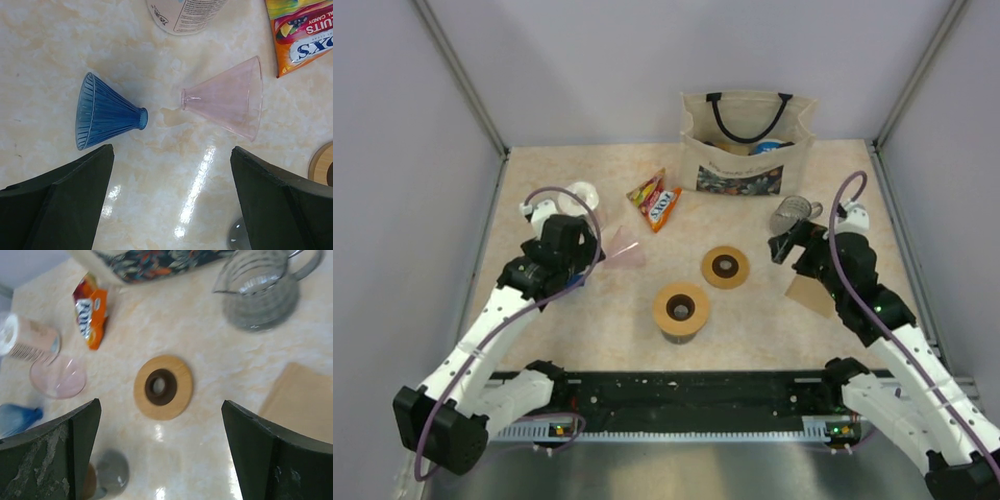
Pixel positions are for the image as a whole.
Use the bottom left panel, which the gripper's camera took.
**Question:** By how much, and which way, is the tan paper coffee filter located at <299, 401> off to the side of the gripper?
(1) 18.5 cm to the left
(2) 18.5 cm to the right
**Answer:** (2)

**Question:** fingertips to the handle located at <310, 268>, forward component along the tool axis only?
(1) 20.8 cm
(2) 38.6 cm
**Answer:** (1)

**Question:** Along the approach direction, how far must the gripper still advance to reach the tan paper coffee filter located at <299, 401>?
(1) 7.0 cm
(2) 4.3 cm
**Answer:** (1)

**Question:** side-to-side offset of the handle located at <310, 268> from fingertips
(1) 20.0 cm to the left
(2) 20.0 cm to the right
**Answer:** (2)

